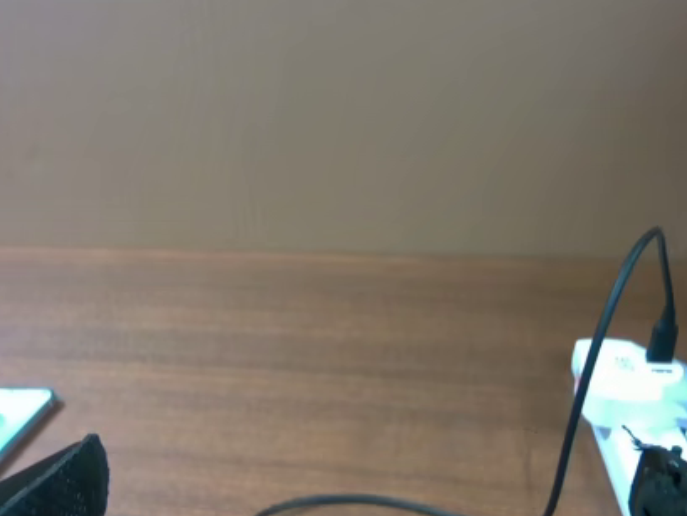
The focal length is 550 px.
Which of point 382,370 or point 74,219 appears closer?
point 382,370

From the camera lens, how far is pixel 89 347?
0.482 m

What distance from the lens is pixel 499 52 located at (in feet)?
1.763

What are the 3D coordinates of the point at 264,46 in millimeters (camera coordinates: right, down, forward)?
(-80, -217, 567)

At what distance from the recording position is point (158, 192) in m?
0.655

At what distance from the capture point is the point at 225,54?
1.889 ft

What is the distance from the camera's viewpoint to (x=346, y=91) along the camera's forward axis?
57.5cm

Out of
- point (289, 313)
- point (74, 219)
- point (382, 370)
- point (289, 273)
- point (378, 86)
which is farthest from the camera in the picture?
point (74, 219)

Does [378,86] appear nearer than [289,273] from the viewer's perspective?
Yes

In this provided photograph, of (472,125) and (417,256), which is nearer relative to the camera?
(472,125)

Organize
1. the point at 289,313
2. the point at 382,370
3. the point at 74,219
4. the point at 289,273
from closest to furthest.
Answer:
the point at 382,370
the point at 289,313
the point at 289,273
the point at 74,219

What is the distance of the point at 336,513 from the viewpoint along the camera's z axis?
1.011 feet

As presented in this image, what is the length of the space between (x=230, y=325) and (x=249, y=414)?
13.2 cm

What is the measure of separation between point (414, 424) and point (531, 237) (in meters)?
0.326

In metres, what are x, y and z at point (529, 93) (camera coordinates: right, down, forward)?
(0.191, -0.168, 0.550)

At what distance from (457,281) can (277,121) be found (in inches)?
10.20

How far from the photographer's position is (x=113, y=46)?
1.929 feet

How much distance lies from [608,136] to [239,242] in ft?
1.419

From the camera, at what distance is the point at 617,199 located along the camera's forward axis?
1.918 ft

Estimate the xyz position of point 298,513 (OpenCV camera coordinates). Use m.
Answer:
(-0.026, 0.147, 0.310)

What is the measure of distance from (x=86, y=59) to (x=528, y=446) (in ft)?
1.889

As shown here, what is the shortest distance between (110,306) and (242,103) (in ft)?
0.826

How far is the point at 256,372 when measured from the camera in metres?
0.436
